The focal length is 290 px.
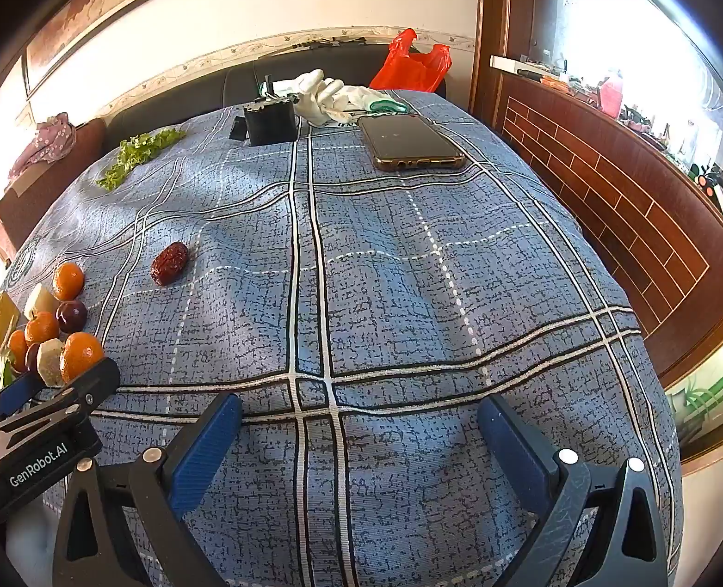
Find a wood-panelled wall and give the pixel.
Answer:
(619, 216)

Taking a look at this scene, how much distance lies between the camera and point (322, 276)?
147 mm

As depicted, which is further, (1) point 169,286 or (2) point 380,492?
(1) point 169,286

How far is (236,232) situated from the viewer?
0.178 meters

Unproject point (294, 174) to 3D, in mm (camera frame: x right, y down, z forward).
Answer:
(-56, -101, 220)

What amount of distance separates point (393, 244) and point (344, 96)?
0.265 metres

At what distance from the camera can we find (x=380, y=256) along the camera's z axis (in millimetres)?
154

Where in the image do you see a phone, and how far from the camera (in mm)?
(413, 144), 228 mm

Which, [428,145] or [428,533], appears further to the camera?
[428,145]

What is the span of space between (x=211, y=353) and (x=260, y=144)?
25.5 centimetres

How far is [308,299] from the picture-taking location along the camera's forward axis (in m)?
0.138

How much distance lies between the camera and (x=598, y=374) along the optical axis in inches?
3.54

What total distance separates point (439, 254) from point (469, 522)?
0.130 metres

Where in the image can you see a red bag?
(413, 63)

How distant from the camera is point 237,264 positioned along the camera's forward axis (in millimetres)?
156

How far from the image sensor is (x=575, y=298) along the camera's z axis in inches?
4.52

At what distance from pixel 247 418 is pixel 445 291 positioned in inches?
4.20

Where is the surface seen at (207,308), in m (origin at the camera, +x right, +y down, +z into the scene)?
(-0.083, 0.007, 0.138)

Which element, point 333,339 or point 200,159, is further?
point 200,159

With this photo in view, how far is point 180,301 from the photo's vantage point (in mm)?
145
